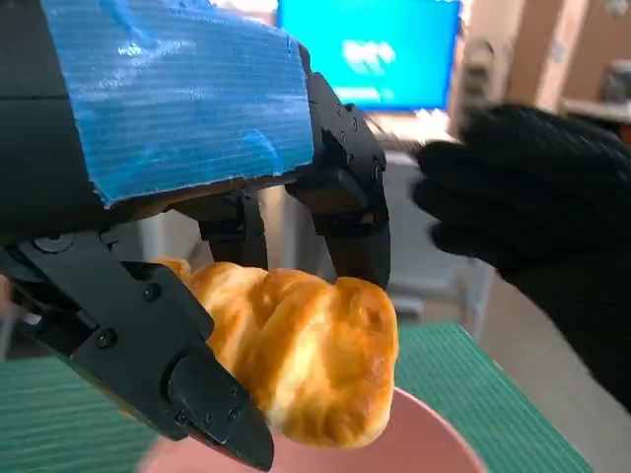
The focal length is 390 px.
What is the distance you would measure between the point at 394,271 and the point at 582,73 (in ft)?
10.125

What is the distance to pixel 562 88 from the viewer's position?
3.392 metres

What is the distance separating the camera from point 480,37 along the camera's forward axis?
4.542 metres

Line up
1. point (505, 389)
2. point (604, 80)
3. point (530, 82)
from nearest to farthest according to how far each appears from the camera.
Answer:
point (505, 389)
point (604, 80)
point (530, 82)

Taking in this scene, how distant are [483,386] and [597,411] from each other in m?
1.319

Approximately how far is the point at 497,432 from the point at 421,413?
0.496 feet

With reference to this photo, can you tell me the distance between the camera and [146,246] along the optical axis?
1720mm

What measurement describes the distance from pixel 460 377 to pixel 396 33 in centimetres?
117.4

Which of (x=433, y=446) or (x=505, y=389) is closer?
(x=433, y=446)

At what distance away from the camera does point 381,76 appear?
1292 mm

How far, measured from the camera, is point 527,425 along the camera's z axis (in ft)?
1.224

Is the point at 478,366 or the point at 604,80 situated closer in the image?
the point at 478,366

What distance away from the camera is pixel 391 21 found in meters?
1.240

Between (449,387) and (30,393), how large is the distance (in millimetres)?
419

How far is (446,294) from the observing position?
1.191m

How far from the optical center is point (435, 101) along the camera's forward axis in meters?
1.340

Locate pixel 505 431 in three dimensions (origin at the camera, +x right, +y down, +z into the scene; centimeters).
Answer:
(18.2, 18.4, 36.5)

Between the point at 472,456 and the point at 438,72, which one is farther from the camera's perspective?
the point at 438,72

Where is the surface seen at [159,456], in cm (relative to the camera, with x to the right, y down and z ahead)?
(-8.7, 12.2, 21.4)

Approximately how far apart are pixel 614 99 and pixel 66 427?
341.0 cm

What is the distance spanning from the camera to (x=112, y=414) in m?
0.350

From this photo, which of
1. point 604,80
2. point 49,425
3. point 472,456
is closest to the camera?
point 472,456

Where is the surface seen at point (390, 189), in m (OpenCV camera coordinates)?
(0.206, -0.133, 1.043)
